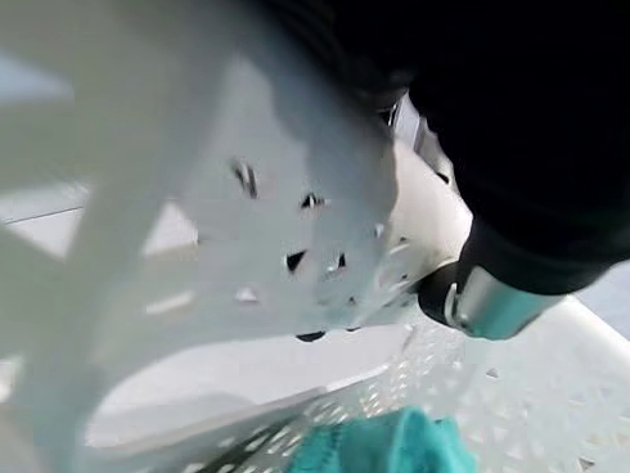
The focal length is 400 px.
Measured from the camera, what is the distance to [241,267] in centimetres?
6.6

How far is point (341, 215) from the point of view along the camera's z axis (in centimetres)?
7.4

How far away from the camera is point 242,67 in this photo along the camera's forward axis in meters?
0.053

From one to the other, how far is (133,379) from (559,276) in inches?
2.94

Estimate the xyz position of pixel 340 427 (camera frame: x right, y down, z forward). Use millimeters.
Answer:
(7, 51, 101)

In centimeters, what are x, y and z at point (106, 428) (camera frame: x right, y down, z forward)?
(-3.6, 3.3, 6.7)

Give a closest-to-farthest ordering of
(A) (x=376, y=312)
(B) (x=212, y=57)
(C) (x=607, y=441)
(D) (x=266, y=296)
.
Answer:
(B) (x=212, y=57), (D) (x=266, y=296), (A) (x=376, y=312), (C) (x=607, y=441)

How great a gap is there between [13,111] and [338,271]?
56mm

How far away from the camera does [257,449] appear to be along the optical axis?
0.328 ft

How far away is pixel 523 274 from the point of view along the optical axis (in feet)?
0.235

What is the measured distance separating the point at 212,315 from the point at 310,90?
39mm

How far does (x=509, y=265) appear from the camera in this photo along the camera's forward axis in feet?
0.235

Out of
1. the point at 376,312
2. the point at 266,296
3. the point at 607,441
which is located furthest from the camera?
the point at 607,441

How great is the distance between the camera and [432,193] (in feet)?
0.307

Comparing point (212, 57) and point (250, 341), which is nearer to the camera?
point (212, 57)

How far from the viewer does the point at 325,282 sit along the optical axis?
0.082 m

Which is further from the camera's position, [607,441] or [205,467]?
[607,441]

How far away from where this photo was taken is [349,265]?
8.3cm

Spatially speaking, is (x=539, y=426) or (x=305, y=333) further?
(x=539, y=426)

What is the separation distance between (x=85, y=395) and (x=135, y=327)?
0.013 metres

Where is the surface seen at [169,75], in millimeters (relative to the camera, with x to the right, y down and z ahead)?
(-16, -18, 48)
